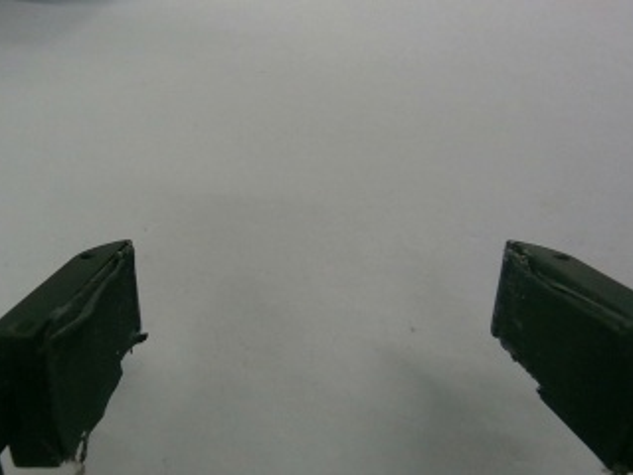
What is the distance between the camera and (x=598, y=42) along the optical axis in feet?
0.801

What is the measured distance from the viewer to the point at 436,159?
0.177 m

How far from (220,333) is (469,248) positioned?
88 mm

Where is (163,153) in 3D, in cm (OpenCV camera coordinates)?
(-6.1, -3.3, 16.6)

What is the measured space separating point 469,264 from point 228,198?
0.282 feet

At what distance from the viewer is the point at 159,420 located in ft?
0.354

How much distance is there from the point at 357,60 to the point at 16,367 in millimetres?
202

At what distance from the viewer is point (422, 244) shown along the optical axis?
0.151 m

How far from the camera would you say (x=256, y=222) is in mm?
149

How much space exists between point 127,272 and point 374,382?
0.073 meters

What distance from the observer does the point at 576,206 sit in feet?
0.551

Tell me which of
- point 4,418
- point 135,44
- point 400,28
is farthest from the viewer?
point 400,28

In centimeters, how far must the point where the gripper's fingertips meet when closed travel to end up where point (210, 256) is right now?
4.3

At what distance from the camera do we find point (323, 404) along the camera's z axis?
0.116m

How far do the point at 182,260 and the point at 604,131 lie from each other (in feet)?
0.610

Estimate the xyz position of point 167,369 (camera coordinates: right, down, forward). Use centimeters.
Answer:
(-4.2, 3.7, 11.6)

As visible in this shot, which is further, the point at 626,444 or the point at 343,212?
the point at 343,212

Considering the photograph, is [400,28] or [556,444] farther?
[400,28]

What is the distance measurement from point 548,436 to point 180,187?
0.450 ft

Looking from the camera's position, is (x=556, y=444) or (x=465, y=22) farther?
(x=465, y=22)

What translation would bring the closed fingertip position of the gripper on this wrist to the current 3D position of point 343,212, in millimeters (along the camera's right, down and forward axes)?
(11, -15, 43)

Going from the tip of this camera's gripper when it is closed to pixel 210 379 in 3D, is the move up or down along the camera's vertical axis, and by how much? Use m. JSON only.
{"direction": "down", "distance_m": 0.032}

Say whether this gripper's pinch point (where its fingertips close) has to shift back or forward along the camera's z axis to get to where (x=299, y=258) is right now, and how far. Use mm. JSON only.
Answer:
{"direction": "forward", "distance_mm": 29}

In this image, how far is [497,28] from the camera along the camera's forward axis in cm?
24.6

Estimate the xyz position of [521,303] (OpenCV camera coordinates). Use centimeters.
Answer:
(3.9, 1.3, 8.7)

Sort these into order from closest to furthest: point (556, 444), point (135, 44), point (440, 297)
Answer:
point (556, 444), point (440, 297), point (135, 44)

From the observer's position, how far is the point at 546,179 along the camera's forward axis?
175mm
